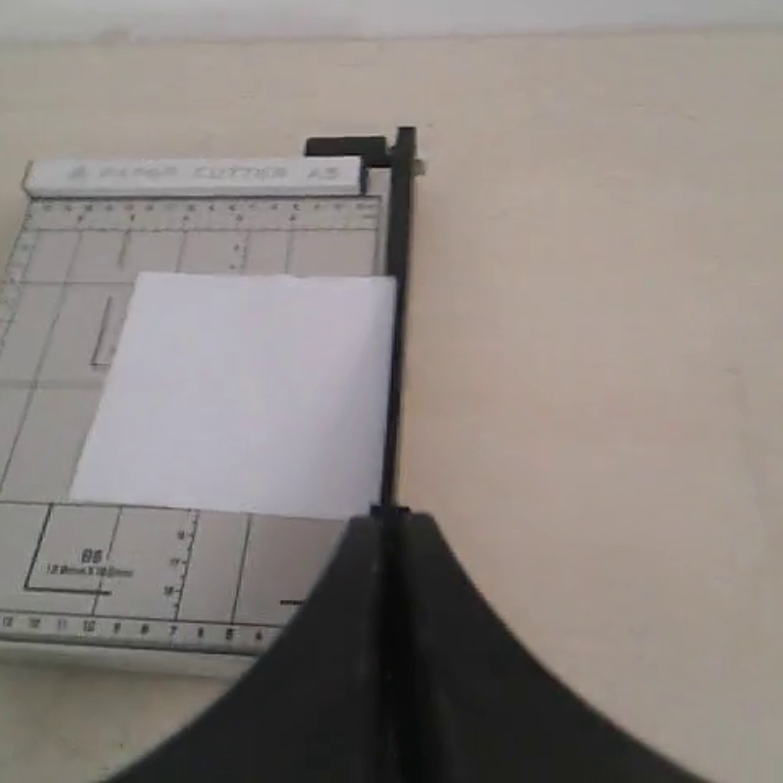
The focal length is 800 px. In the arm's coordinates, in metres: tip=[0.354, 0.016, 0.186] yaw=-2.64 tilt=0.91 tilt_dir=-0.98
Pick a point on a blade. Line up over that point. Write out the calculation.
Blade: at (398, 309)
Going straight down, the gripper lands at: (437, 737)
Error right in the picture ≈ -0.012 m
Error up in the picture ≈ 0.159 m
Picture right, in the arm's axes = (cos(yaw), sin(yaw)) = (cos(-2.64), sin(-2.64)) = (-0.877, -0.481)
Picture up, in the arm's axes = (-sin(yaw), cos(yaw)) = (0.481, -0.877)
Move = error right × picture right + error up × picture up = -0.012 × (-0.877, -0.481) + 0.159 × (0.481, -0.877) = (0.087, -0.134) m
Target = tip + move = (0.354, 0.016) + (0.087, -0.134) = (0.441, -0.118) m
Length of the move = √(0.087² + (-0.134)²) = 0.160 m
Already lined up (within 0.02 m)? 0.160 ≥ 0.02, so no
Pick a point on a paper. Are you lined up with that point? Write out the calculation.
Paper: at (240, 393)
Going straight down, the gripper lands at: (437, 737)
Error right in the picture ≈ -0.075 m
Error up in the picture ≈ 0.122 m
Picture right, in the arm's axes = (cos(yaw), sin(yaw)) = (cos(-2.64), sin(-2.64)) = (-0.877, -0.481)
Picture up, in the arm's axes = (-sin(yaw), cos(yaw)) = (0.481, -0.877)
Move = error right × picture right + error up × picture up = -0.075 × (-0.877, -0.481) + 0.122 × (0.481, -0.877) = (0.124, -0.071) m
Target = tip + move = (0.354, 0.016) + (0.124, -0.071) = (0.478, -0.055) m
Length of the move = √(0.124² + (-0.071)²) = 0.143 m
Lined up (within 0.02 m)? 0.143 ≥ 0.02, so no
